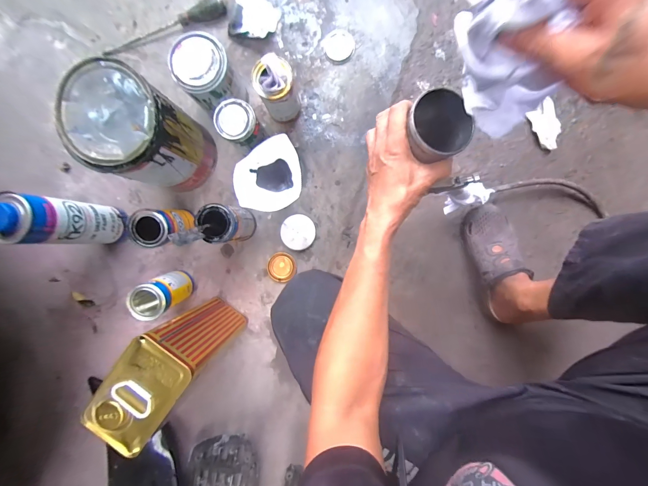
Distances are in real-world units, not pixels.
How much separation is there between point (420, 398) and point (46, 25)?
1055 millimetres

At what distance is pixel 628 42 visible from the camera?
0.187 m

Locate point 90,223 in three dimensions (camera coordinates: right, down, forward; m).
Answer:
(-0.453, -0.037, 0.535)

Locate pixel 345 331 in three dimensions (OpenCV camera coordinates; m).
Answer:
(0.025, 0.104, 0.324)

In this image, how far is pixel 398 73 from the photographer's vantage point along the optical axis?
1.979 feet

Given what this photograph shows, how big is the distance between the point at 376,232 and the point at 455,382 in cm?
24.1

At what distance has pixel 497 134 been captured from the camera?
363mm

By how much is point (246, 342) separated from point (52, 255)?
501 millimetres

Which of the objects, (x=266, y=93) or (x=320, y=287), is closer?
(x=320, y=287)

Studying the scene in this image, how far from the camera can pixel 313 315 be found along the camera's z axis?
0.389 m

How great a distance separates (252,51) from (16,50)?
545 millimetres

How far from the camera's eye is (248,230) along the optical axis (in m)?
0.612

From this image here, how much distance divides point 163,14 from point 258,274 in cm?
61.4

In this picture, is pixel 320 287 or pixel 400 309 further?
pixel 400 309

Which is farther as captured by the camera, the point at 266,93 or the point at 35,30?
the point at 35,30

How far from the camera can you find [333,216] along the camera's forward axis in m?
0.619

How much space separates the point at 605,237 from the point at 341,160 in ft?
1.527

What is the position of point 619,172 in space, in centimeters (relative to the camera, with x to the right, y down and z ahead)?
(65.1, -15.6, 60.6)

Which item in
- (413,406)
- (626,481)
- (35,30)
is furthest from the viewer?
(35,30)

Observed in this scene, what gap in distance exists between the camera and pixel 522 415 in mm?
298

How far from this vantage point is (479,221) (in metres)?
0.589

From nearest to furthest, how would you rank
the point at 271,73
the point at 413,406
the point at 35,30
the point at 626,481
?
the point at 626,481, the point at 413,406, the point at 271,73, the point at 35,30

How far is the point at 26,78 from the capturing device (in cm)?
64.8
